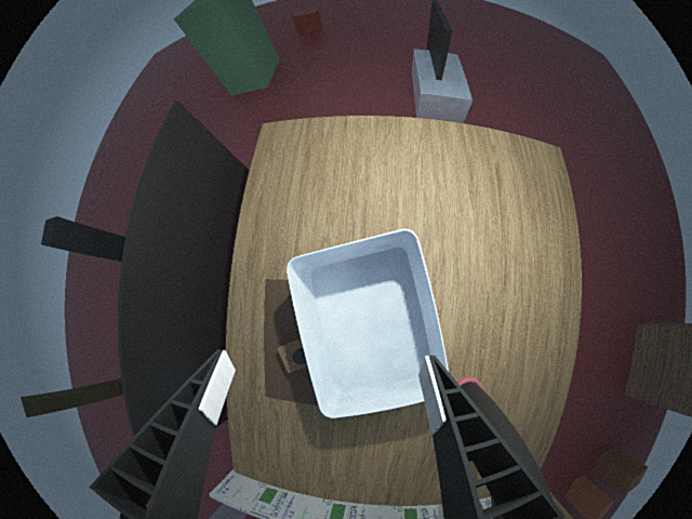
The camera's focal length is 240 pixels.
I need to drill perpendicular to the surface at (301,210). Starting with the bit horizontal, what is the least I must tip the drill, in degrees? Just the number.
90
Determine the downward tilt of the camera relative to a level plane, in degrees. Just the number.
79
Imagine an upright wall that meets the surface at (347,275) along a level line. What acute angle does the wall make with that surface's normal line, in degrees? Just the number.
0
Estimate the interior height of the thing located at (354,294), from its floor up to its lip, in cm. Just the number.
16.8
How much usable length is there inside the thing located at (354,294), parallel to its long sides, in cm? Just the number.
33.1
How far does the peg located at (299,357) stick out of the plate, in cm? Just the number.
2.4
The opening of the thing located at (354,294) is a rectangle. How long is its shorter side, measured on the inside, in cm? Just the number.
25.7
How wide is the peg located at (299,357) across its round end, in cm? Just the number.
3.7
